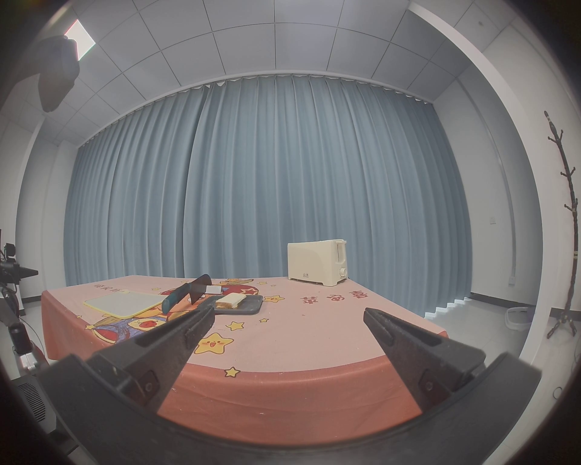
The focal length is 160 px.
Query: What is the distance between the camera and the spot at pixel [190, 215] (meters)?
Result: about 1.19 metres
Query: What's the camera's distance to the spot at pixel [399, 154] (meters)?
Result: about 1.29 metres
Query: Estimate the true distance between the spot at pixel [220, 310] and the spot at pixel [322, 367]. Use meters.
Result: about 0.26 metres
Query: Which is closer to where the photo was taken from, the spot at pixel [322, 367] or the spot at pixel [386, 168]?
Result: the spot at pixel [322, 367]
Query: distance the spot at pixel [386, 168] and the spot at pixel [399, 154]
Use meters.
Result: about 0.26 metres
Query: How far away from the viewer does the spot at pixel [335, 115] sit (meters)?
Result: about 1.30 metres
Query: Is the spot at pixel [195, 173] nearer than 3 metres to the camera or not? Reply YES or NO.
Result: YES
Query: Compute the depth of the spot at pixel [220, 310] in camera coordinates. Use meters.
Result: about 0.32 metres
